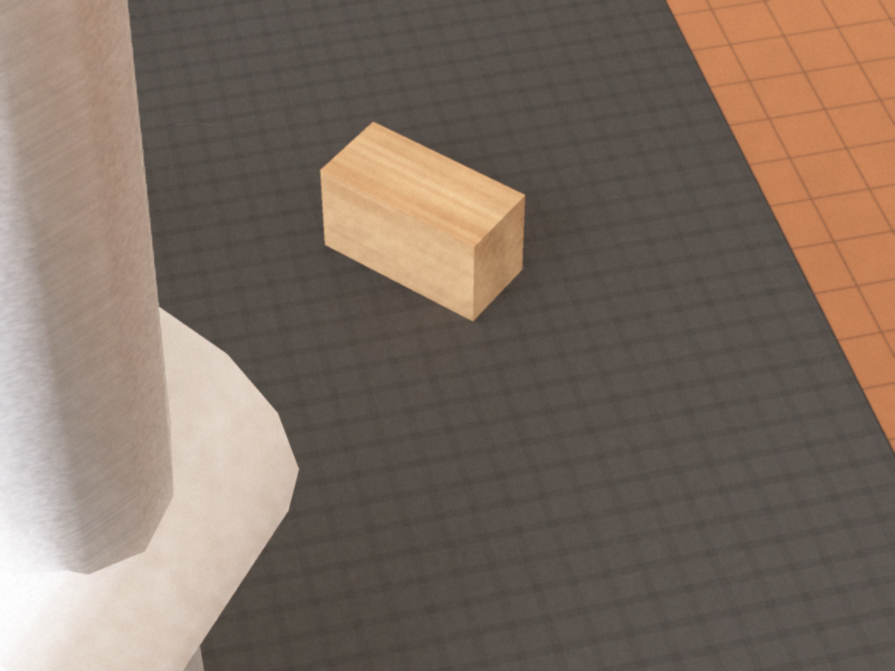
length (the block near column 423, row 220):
0.074 metres
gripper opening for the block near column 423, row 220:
0.044 metres
